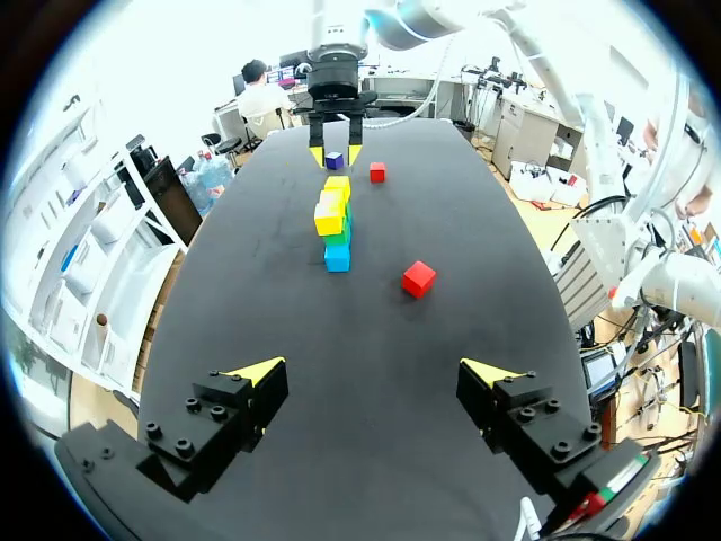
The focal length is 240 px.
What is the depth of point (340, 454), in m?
0.197
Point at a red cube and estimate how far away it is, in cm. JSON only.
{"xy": [419, 276], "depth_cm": 29.3}
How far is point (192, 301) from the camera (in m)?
0.316
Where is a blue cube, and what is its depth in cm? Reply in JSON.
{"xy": [334, 158], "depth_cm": 48.8}
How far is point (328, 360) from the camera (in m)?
0.264
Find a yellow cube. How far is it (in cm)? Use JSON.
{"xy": [336, 183], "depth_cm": 32.1}
